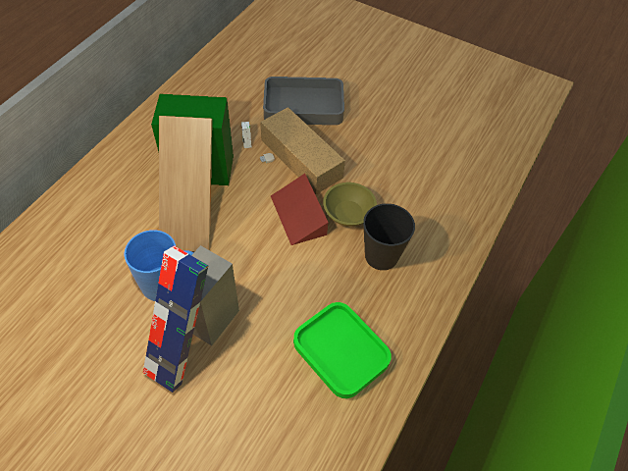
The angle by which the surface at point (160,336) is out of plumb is 27 degrees.
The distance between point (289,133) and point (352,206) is 194 mm.
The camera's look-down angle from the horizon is 56 degrees.
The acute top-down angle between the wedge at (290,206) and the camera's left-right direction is 69 degrees.
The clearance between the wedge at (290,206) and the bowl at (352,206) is 6 mm.
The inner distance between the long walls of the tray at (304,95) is 103 mm.
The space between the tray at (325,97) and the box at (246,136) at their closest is 64 mm.
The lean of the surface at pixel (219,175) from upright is 0 degrees.
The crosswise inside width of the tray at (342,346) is 102 mm.
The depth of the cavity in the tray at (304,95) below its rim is 26 mm.
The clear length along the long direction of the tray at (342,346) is 130 mm.
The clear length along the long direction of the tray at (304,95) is 161 mm.
